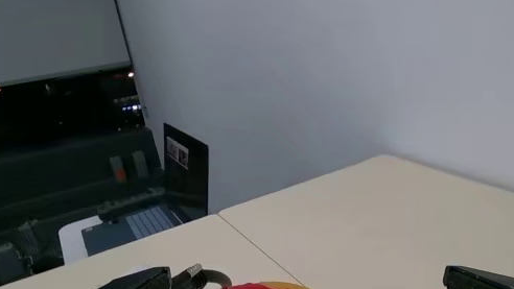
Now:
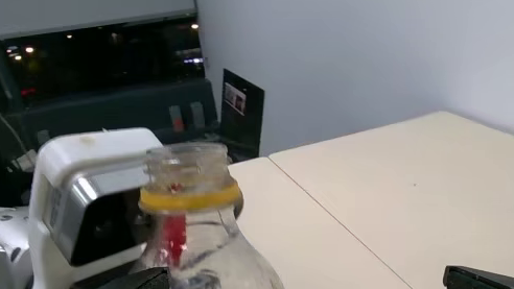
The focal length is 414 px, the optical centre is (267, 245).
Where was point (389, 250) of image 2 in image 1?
out of view
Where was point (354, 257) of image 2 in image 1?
out of view
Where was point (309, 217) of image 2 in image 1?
[266, 279]
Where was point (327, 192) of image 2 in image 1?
[282, 249]
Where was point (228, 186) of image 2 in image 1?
moved
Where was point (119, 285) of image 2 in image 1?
on the gripper
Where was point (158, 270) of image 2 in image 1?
on the gripper
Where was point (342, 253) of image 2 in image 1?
out of view
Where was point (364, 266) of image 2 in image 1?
out of view
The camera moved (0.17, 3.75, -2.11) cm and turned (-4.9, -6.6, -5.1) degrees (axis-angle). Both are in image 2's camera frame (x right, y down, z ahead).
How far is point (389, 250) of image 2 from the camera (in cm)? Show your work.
Same point in image 1: out of view, so can't triangulate
Depth by eye ≈ 45.2 cm
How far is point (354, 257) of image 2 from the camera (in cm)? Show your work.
Same point in image 1: out of view, so can't triangulate
Depth by eye ≈ 45.1 cm
